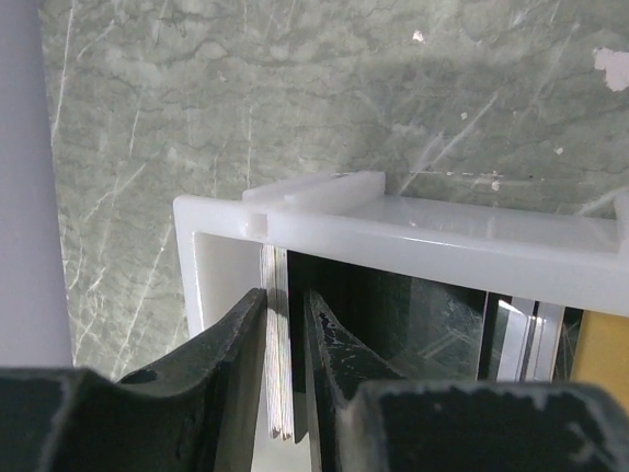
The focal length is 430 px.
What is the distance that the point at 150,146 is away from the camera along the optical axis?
0.25 meters

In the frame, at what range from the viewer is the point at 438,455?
0.101ft

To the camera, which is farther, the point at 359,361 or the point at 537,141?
the point at 537,141

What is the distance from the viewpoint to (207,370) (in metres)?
0.08

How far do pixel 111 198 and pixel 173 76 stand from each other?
107 mm

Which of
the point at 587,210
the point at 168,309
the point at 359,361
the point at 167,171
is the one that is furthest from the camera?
the point at 168,309

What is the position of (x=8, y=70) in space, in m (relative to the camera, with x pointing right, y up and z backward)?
(-0.214, 0.116, -0.294)

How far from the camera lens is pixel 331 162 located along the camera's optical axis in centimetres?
19.1

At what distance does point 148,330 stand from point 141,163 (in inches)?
4.85

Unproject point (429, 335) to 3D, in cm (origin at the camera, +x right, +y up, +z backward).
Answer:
(4.6, -4.0, -17.4)

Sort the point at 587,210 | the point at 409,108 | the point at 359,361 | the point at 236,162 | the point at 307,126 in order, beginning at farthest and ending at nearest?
the point at 236,162
the point at 307,126
the point at 409,108
the point at 587,210
the point at 359,361

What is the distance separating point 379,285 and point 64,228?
0.28 m

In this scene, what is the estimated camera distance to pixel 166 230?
0.27 m

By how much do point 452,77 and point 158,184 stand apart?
0.18 meters

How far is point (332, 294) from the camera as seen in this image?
0.17 metres

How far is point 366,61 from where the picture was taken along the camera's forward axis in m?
0.17

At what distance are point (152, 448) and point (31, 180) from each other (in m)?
0.36

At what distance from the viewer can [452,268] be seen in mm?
105

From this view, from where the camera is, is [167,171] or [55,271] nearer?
[167,171]

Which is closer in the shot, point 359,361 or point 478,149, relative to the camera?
point 359,361

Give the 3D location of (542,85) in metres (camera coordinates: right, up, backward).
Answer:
(0.074, 0.049, -0.142)

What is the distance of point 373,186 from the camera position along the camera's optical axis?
17.2 centimetres

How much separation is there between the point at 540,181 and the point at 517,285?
6.6 cm
